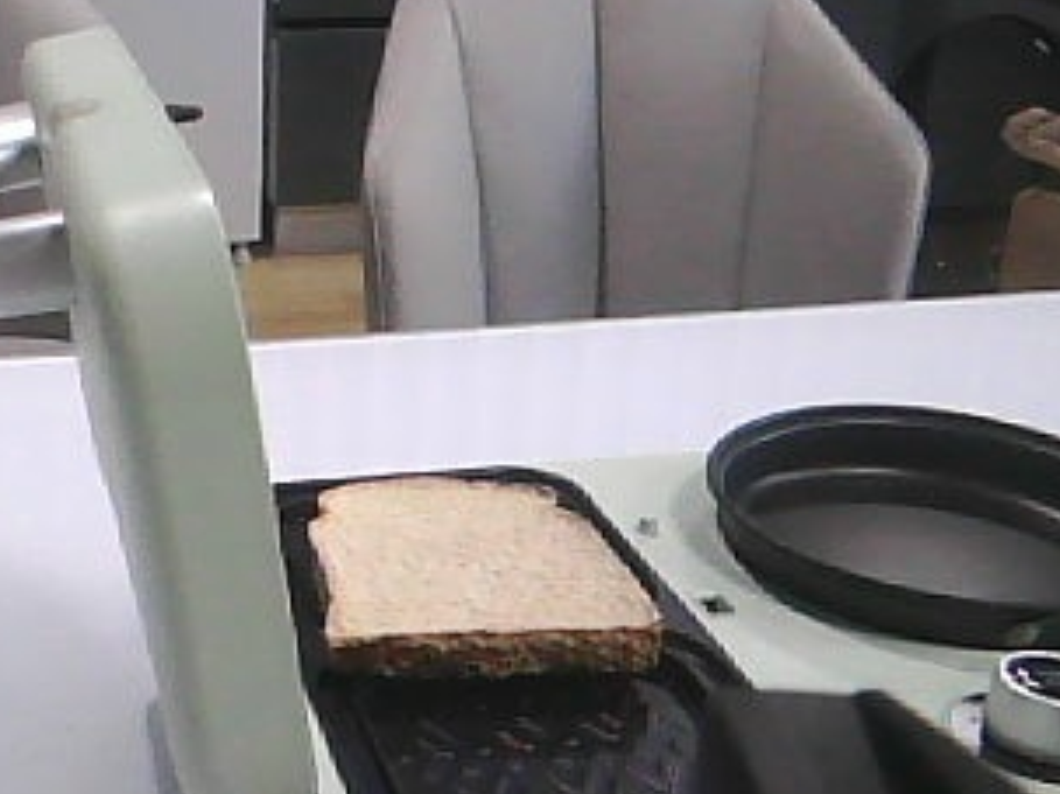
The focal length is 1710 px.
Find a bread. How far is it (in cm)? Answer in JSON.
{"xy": [456, 578], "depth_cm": 56.0}
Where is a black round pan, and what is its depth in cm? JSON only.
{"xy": [900, 519], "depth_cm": 65.4}
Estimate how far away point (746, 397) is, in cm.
91.5
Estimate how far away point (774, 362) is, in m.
0.96
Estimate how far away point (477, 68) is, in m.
1.44
